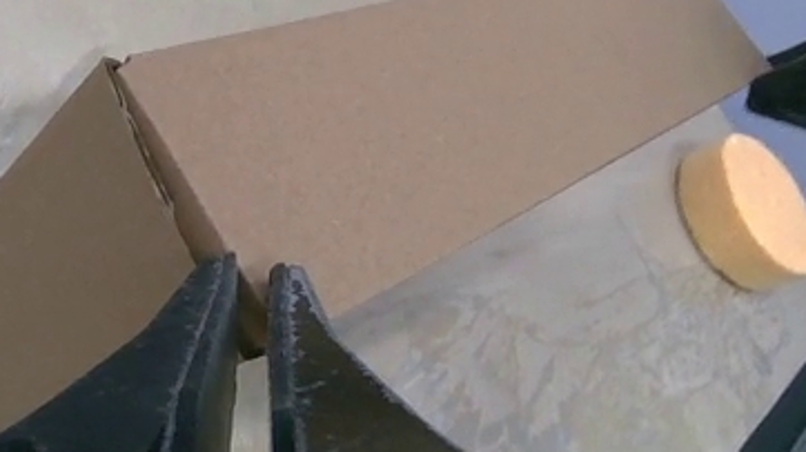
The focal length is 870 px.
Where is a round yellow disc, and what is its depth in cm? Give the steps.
Position in the image: (746, 212)
Edges: (718, 141), (774, 289)
Apparent size = √((774 - 718)² + (289 - 141)²) = 158 px
True size ≈ 10.8 cm
Depth = focal length × true size / apparent size = 870 × 10.8 / 158 = 59.5 cm
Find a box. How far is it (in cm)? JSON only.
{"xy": [397, 119], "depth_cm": 19.1}
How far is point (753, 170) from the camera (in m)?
0.618
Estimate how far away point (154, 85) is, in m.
0.164
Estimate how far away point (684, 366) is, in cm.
53.0
